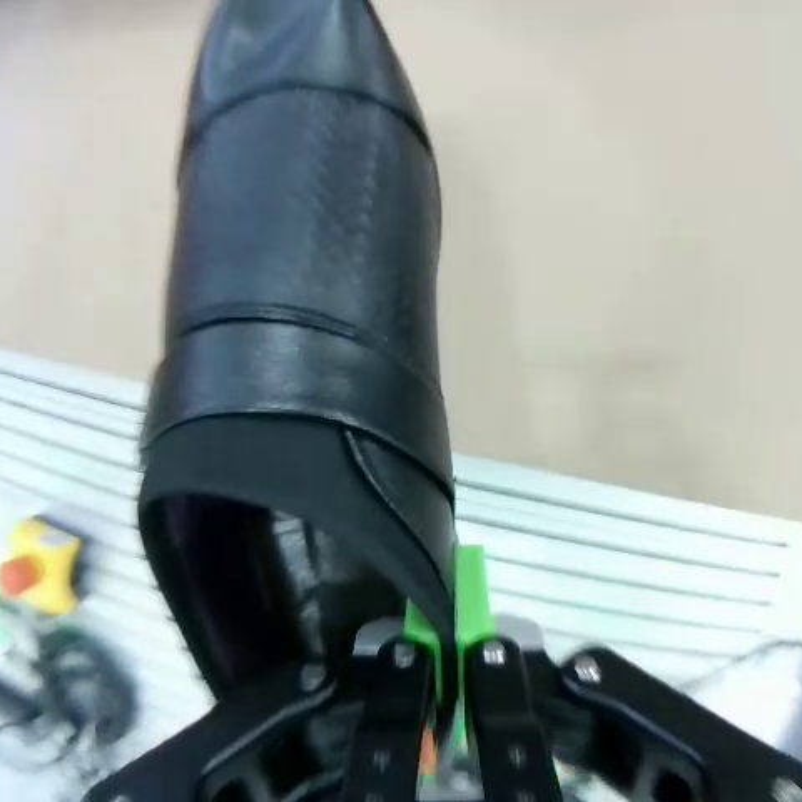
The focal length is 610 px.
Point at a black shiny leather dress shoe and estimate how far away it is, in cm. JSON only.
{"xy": [298, 485], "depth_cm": 10.2}
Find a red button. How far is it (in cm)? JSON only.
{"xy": [19, 572], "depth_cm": 47.6}
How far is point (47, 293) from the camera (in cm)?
39.0
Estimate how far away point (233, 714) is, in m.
0.087
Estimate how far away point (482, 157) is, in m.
0.361
